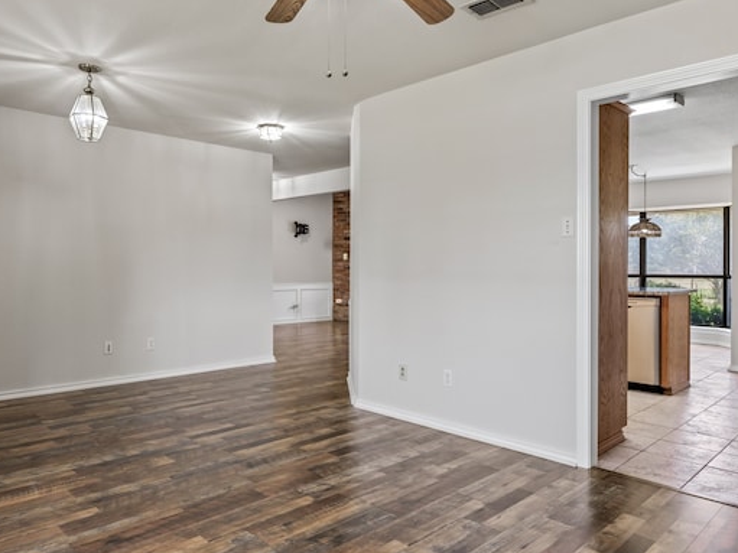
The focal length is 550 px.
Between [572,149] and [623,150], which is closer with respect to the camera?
[572,149]

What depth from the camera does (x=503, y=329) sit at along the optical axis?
3.63 meters

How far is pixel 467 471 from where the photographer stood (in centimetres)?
318

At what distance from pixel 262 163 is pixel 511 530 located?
16.7 ft

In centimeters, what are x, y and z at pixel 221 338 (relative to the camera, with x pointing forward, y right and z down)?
(614, -165, 69)

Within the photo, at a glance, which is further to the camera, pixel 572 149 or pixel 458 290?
pixel 458 290

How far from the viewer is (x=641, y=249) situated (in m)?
9.33

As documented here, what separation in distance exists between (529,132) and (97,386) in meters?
4.38

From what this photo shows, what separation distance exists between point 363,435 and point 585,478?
1419mm

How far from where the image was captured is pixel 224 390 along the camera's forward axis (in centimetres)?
508

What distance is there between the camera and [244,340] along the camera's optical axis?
20.8 feet

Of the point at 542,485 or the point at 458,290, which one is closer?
the point at 542,485

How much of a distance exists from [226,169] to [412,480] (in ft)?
14.1

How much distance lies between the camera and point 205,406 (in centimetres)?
452

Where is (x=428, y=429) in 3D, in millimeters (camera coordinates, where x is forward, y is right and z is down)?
(3975, 420, 1092)

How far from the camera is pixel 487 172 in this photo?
3706 millimetres

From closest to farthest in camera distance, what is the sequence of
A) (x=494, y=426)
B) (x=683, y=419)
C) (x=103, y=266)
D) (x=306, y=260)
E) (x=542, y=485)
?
1. (x=542, y=485)
2. (x=494, y=426)
3. (x=683, y=419)
4. (x=103, y=266)
5. (x=306, y=260)

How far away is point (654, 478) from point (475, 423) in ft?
3.56

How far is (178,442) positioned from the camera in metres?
3.62

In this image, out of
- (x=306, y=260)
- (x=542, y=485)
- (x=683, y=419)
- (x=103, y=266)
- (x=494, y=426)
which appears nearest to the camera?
(x=542, y=485)

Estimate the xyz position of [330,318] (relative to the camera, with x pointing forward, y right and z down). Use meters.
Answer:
(11.75, -0.83, 0.89)

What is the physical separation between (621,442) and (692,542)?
137cm

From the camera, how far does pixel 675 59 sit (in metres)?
2.91
